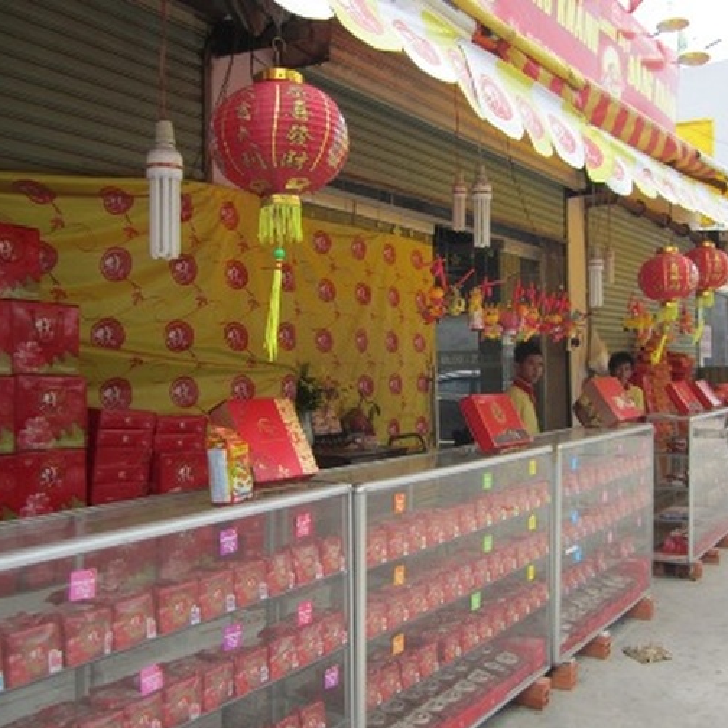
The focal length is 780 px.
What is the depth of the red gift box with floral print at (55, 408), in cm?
289.3
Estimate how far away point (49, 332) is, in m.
2.881
